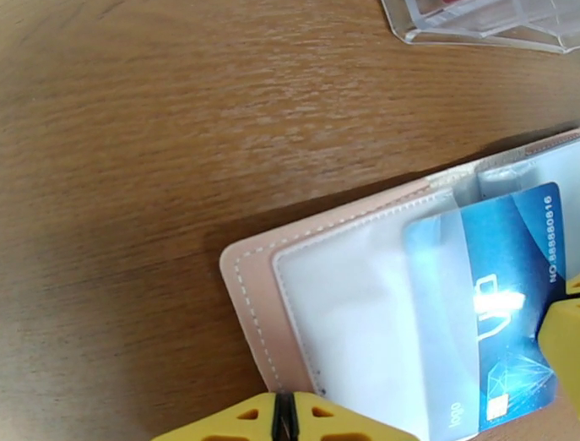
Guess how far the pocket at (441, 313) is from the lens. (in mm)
The pocket at (441, 313) sits about 90 mm away.
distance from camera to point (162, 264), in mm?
82 mm, roughly.
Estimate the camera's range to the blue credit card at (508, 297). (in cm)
Around 8.6 cm.
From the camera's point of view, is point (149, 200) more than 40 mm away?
yes
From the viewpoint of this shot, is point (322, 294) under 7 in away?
yes
